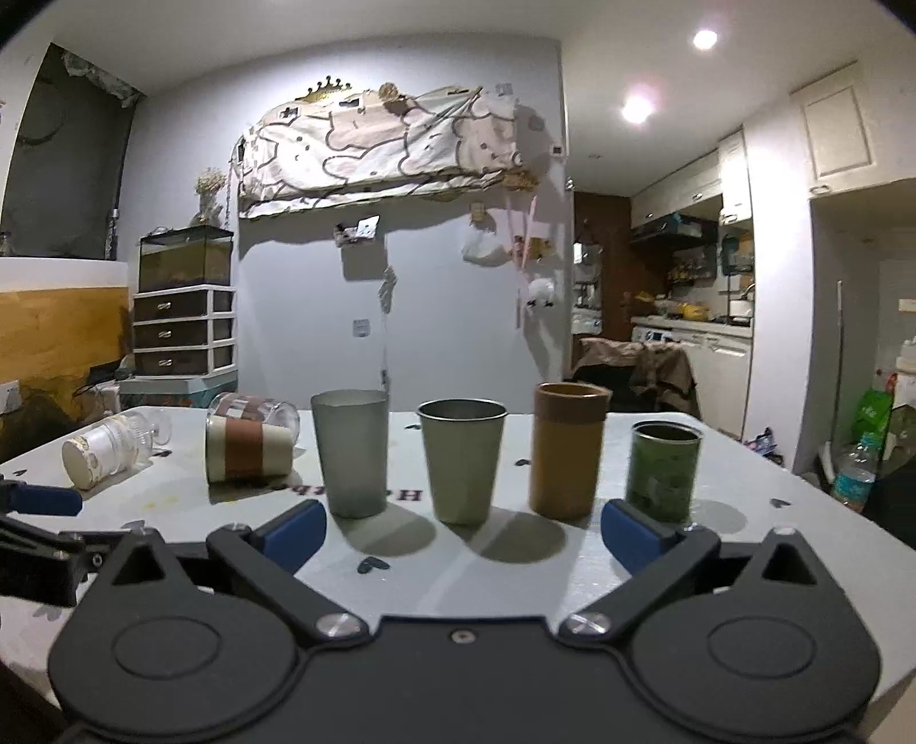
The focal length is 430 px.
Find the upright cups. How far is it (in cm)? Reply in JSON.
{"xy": [351, 451], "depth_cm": 36.5}
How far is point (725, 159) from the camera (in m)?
1.699
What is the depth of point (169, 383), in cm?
105.1
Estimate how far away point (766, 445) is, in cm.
149.8
